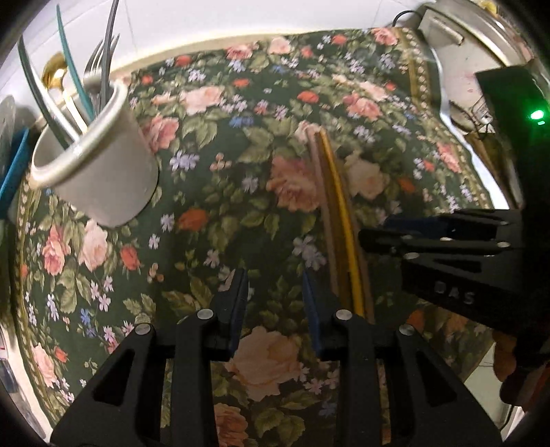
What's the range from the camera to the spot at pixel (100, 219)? Approximately 5.1 in.
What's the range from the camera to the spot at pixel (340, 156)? Approximately 7.7 in.
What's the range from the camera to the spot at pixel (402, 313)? Approximately 5.7 in.
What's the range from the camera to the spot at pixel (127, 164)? Approximately 4.5 in.
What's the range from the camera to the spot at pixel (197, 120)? Approximately 7.8 in.
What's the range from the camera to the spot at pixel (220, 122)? Approximately 7.8 in.
